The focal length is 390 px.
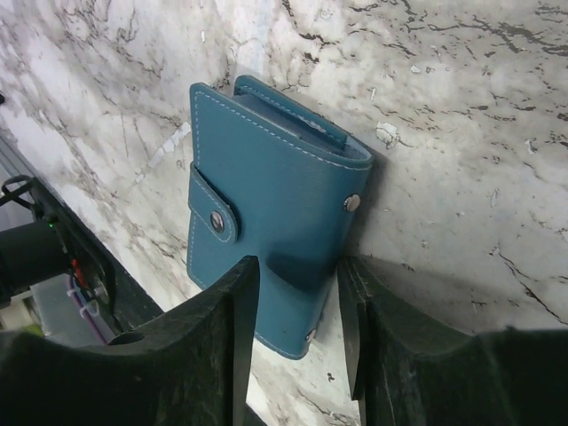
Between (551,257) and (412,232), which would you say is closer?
(551,257)

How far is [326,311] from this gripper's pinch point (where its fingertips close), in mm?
35

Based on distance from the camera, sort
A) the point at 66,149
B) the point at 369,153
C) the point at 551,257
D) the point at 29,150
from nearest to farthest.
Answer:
the point at 551,257
the point at 369,153
the point at 66,149
the point at 29,150

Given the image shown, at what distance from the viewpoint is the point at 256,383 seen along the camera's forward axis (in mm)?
244

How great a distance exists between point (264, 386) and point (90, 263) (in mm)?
247

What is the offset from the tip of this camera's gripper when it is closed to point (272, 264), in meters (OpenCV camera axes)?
(-0.011, 0.001, 0.006)

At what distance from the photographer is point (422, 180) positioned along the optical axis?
0.384 feet

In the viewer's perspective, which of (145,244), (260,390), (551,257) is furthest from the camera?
(145,244)

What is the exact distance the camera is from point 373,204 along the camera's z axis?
0.133 meters

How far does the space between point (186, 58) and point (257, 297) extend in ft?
0.382

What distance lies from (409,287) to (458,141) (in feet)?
0.181

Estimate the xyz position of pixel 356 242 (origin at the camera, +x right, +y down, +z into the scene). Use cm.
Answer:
(2.8, 1.1, 14.5)

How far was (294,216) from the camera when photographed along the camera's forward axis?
0.136m

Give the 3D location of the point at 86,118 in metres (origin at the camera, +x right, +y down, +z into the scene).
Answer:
(-0.147, -0.071, 0.301)

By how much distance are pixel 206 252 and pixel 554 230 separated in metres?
0.140

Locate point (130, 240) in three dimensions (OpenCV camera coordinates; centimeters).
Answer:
(-12.2, 2.2, 31.8)

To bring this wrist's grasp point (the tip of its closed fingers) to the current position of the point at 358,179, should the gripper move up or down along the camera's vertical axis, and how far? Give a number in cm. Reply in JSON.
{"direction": "up", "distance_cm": 3.0}

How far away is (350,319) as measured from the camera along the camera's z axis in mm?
114

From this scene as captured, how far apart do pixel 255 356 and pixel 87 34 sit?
22.7cm

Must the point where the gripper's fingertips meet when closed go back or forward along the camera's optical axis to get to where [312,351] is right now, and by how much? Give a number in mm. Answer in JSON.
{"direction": "forward", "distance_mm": 39}

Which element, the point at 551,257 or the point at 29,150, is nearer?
the point at 551,257

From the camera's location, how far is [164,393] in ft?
0.187

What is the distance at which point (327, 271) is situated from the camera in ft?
0.469

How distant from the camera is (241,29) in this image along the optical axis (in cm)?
15.3

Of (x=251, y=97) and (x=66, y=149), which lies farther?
(x=66, y=149)

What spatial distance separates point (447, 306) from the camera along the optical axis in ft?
0.407

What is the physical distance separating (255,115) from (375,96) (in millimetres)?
40
